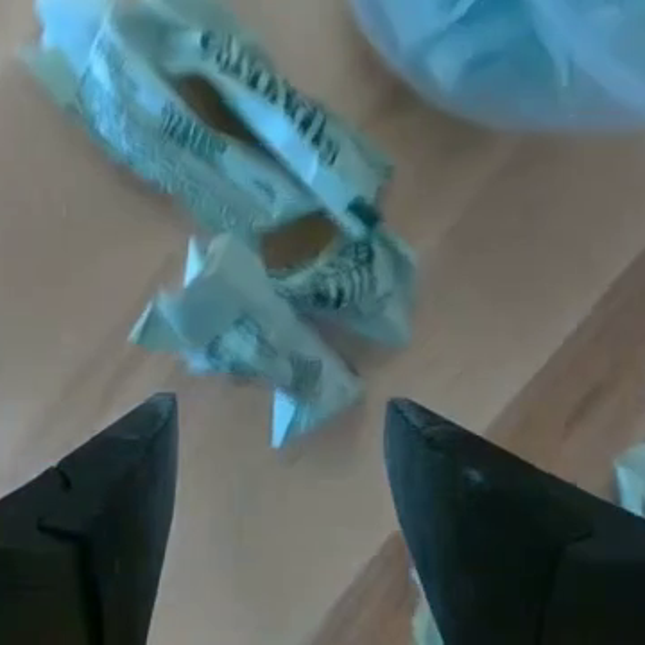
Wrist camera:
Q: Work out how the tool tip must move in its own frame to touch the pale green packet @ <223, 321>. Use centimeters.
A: 1.2 cm to the left, then 2.3 cm up, then 0.4 cm back
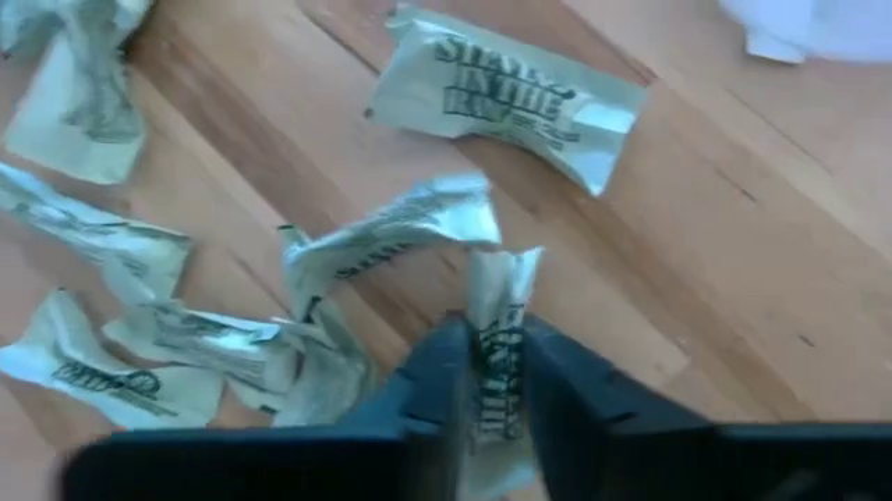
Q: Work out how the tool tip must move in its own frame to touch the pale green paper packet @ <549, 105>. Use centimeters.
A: 1.0 cm to the right, then 5.1 cm up, then 0.6 cm forward
